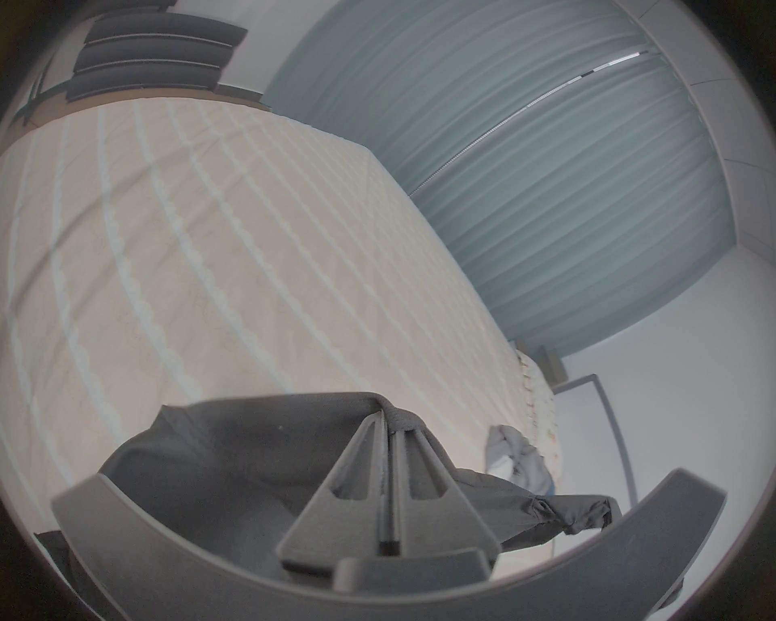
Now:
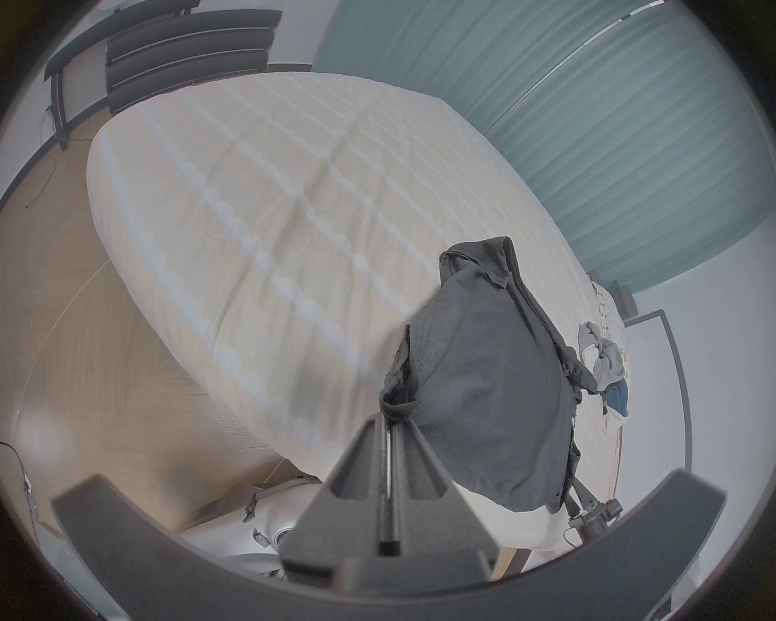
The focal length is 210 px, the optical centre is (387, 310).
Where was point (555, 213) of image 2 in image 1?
[479, 277]
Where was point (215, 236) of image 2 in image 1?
out of view
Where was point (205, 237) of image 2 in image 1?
out of view
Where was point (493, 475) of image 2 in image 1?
out of view
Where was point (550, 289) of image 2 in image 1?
[438, 400]
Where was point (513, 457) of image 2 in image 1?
out of view
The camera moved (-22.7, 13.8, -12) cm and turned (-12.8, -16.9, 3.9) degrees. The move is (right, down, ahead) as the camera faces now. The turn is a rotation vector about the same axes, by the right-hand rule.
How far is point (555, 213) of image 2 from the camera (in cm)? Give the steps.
Match in image 1: (479, 277)
Lens distortion: too large to triangulate
Depth by eye ≈ 115.8 cm
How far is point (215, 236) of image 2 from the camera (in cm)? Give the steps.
Match in image 1: out of view, so can't triangulate
Depth by eye ≈ 14.8 cm
